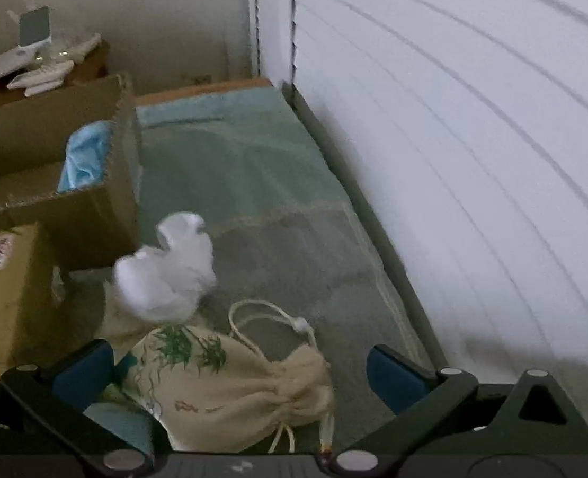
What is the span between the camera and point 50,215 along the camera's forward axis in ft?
0.58

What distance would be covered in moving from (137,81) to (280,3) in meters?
0.60

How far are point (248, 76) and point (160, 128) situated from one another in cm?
64.4

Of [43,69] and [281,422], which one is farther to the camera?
[43,69]

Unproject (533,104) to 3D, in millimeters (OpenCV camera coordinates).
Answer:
(85, -47, 115)

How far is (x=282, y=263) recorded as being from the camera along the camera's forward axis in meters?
0.22

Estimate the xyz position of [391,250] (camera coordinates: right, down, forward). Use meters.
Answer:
(0.065, 0.008, 0.257)

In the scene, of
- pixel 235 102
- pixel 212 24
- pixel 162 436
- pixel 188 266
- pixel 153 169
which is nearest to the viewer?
pixel 162 436

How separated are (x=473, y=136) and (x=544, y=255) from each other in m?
0.06

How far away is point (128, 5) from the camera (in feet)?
2.31

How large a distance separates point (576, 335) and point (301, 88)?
14.15 inches

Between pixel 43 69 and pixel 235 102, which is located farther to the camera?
pixel 43 69

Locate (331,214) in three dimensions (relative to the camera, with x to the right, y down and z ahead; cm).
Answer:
(2.4, -1.5, 25.1)

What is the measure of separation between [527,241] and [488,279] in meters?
0.03

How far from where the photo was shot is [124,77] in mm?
256

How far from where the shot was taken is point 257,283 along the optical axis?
0.21m

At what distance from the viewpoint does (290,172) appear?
0.28 metres

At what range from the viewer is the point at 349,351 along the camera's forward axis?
18.8cm

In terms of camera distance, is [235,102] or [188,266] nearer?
[188,266]

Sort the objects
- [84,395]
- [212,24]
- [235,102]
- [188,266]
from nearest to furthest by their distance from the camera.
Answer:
[84,395] < [188,266] < [235,102] < [212,24]

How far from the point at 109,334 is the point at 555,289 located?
0.20 metres

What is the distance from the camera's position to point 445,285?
19.5 centimetres

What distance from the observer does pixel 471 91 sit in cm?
14.7
